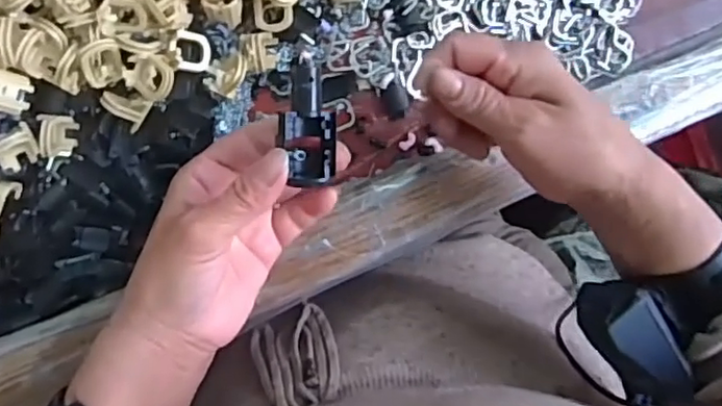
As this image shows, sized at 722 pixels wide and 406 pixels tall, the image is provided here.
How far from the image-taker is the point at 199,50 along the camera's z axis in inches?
13.77

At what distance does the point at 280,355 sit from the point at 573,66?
25.4 centimetres

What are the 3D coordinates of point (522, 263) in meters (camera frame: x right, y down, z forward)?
(0.121, 0.044, 0.510)

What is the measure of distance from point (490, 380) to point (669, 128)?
0.187 metres

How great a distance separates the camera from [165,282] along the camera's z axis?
0.277 metres

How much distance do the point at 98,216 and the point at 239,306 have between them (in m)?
0.105

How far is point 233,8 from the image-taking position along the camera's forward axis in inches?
13.51

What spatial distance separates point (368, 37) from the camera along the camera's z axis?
38.3 cm

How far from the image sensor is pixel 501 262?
49.8cm

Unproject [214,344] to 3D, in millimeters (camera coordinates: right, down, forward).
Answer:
(-70, 66, 308)

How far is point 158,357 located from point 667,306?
0.242 metres

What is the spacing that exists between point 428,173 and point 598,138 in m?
0.111

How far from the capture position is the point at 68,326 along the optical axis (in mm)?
353

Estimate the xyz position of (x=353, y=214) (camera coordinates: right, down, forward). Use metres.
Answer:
(-0.005, 0.006, 0.376)

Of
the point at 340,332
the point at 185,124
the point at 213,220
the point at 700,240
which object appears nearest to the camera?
the point at 213,220

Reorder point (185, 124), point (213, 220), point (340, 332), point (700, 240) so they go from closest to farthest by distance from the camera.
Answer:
point (213, 220)
point (700, 240)
point (185, 124)
point (340, 332)

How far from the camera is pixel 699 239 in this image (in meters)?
0.322

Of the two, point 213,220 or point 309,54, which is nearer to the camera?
point 213,220

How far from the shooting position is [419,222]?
1.257 ft

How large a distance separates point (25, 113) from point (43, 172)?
3.7 centimetres

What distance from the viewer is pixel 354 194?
0.382 m

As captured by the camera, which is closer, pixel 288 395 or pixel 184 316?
pixel 184 316

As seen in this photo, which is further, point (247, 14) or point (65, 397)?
point (247, 14)
